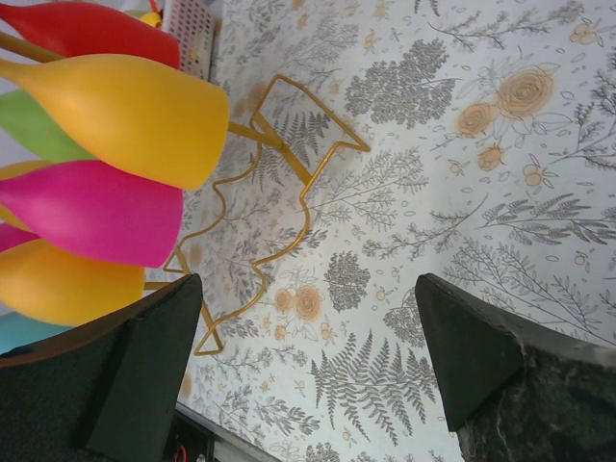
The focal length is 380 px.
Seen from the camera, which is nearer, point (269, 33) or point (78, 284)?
point (78, 284)

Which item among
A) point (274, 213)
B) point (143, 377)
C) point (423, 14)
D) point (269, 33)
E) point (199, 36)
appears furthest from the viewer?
point (199, 36)

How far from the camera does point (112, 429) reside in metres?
0.083

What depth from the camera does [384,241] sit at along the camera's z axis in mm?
369

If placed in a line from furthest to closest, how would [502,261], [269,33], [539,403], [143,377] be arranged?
[269,33]
[502,261]
[143,377]
[539,403]

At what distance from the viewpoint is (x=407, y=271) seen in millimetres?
347

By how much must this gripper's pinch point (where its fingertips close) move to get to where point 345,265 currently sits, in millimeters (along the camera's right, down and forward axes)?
(36, 13, 249)

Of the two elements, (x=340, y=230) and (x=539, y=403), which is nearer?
(x=539, y=403)

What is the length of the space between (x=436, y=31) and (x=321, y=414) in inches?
15.76

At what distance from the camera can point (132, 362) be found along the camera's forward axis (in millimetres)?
92

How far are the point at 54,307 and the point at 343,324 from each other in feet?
0.839

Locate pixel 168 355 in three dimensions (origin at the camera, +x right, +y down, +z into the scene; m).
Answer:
(-0.044, 0.037, 0.115)

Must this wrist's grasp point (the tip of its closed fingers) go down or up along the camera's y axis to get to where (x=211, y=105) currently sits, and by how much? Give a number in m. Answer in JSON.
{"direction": "up", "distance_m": 0.106}

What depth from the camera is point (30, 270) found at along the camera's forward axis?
0.925ft

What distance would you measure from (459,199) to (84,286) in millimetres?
317

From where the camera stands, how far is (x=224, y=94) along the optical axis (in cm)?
26.3

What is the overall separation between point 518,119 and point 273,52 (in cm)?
36.6

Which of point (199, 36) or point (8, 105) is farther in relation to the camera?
point (199, 36)

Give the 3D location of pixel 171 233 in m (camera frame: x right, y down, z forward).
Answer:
(-0.110, -0.002, 0.295)

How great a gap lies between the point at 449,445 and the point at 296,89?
0.427 m

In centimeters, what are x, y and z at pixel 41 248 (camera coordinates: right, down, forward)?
(-21.1, 1.0, 29.2)

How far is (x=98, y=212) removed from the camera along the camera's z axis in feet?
0.855

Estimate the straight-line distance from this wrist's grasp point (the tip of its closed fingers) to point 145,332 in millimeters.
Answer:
67

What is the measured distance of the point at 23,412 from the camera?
58 millimetres

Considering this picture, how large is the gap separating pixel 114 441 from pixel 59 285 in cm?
25.4

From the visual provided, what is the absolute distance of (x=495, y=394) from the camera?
0.087m

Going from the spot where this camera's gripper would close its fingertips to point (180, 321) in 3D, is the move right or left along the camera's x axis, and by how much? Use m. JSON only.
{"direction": "left", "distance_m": 0.043}
